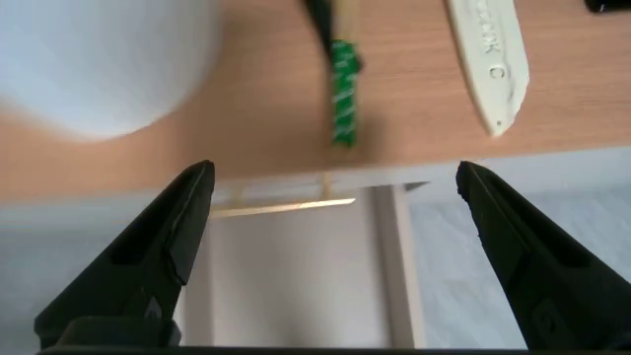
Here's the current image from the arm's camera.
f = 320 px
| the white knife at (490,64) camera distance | 0.236 m |
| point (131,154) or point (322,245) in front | point (131,154) |
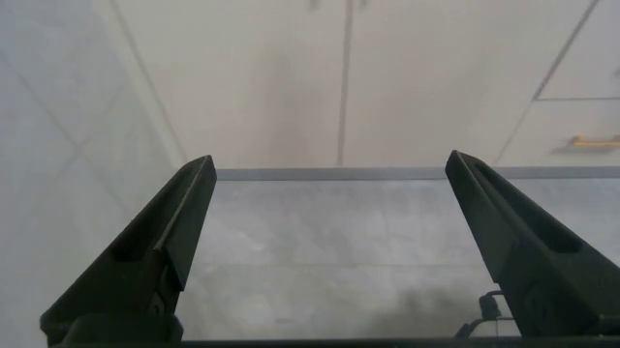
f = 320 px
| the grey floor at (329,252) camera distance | 0.757 m |
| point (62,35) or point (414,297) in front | point (62,35) |
